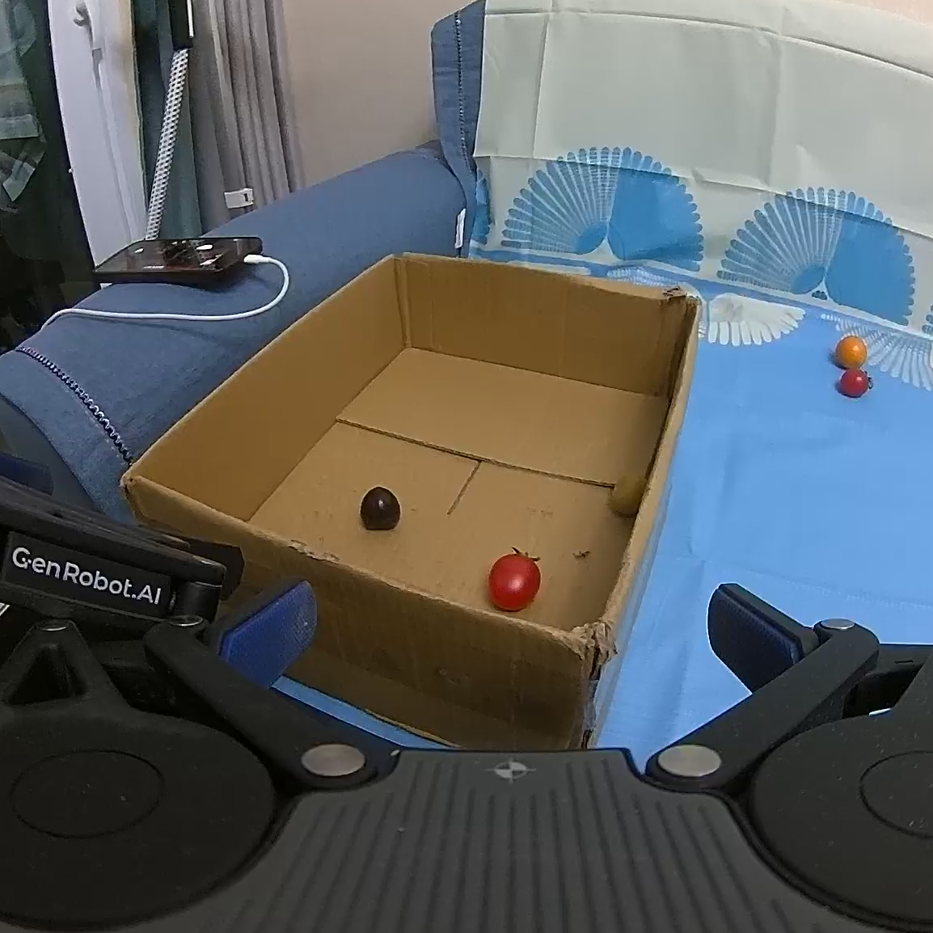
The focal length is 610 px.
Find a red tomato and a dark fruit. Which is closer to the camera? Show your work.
Red tomato: at (515, 581), depth ≈ 34.2 cm
Dark fruit: at (382, 508), depth ≈ 39.6 cm
Depths: 34.2 < 39.6
Closer: red tomato
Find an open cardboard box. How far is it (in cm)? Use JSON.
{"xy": [390, 614], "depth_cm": 25.6}
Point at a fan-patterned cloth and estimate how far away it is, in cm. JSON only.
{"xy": [762, 225], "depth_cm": 69.1}
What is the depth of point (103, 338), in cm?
36.9
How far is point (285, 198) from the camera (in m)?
0.628
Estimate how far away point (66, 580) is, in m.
0.094
